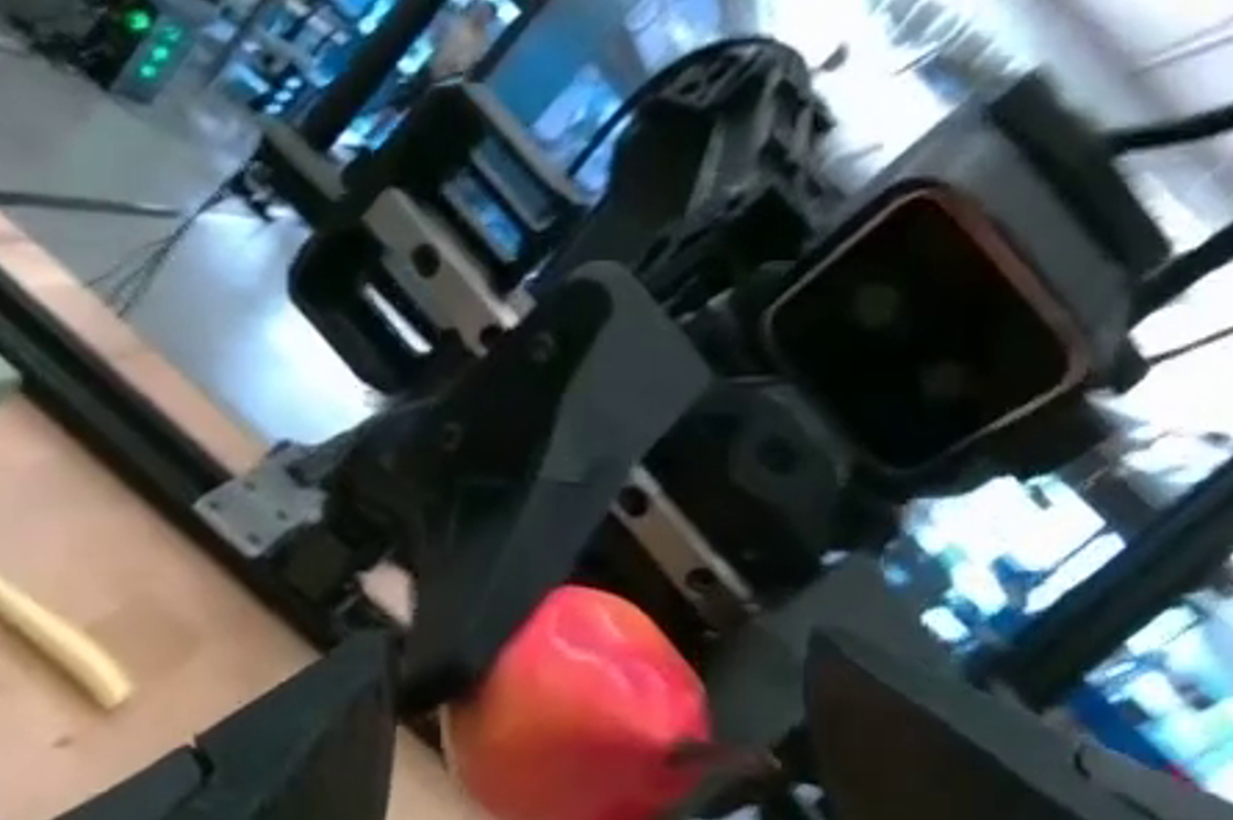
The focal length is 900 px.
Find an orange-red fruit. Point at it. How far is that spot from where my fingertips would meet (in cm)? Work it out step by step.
Where the fingertips would meet: pixel (597, 658), depth ≈ 11.0 cm
Orange-red fruit: pixel (577, 718), depth ≈ 10.5 cm
Forward = object depth − fingertip depth = 10.5 − 11.0 = -0.5 cm
Right of the fingertips ≈ -0.3 cm
Down from the fingertips ≈ 0.6 cm
Distance = √(forward² + right² + down²) = √((-0.5)² + (-0.3)² + 0.6²) = 0.8 cm
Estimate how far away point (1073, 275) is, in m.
0.158
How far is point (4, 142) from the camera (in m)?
3.032
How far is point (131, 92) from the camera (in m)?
4.440
